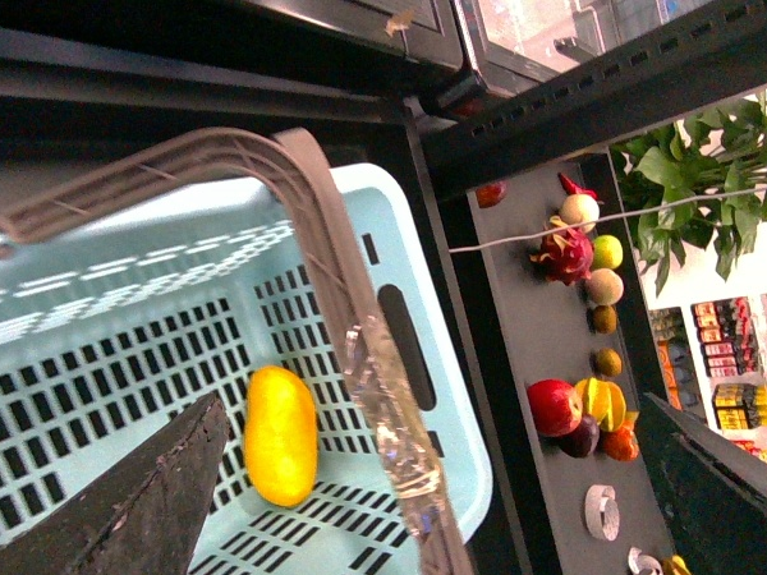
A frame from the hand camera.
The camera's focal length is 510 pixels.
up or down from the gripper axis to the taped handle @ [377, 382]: down
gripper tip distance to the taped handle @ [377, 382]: 67 mm
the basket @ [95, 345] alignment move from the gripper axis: left by 230 mm, then down by 154 mm
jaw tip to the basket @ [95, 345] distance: 375 mm
